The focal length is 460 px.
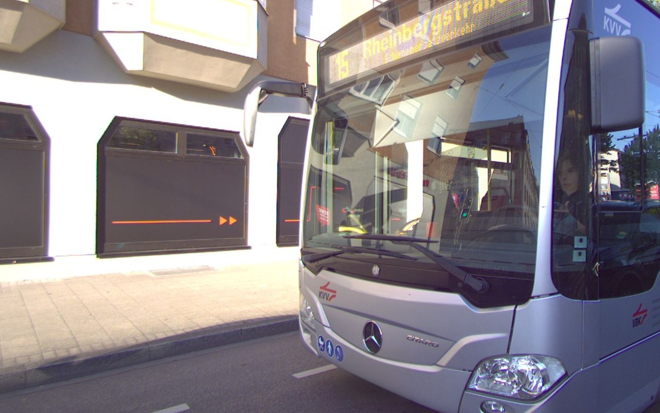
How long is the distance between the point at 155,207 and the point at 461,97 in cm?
756

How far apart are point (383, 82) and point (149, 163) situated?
6.90m

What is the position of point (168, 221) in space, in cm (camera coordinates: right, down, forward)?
(-314, 29, 930)

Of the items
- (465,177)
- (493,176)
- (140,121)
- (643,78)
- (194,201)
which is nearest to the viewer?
(643,78)

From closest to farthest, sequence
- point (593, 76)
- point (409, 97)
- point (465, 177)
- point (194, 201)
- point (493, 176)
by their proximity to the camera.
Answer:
point (593, 76) < point (409, 97) < point (465, 177) < point (493, 176) < point (194, 201)

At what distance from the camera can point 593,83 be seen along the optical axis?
7.34ft

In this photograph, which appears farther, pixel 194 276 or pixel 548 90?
pixel 194 276

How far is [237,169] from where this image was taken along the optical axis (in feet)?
33.2

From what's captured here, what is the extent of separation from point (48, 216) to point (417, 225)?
7.14m

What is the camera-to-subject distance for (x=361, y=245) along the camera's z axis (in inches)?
127

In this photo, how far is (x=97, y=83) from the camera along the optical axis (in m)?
8.41

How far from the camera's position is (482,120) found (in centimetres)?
274

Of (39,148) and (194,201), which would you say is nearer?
(39,148)

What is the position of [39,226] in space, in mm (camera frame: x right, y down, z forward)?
(-4791, 313, 8035)

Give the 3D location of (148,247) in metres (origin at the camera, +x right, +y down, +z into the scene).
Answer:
(-3.44, 0.75, 9.08)

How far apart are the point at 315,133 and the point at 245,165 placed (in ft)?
20.9

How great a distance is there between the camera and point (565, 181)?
2.18 meters

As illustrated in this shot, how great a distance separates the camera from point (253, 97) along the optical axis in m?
3.89

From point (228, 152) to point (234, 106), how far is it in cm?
124

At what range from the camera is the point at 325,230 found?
386 cm

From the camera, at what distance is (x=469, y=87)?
289 centimetres

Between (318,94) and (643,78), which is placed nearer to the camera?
(643,78)

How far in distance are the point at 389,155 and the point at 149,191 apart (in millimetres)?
5925
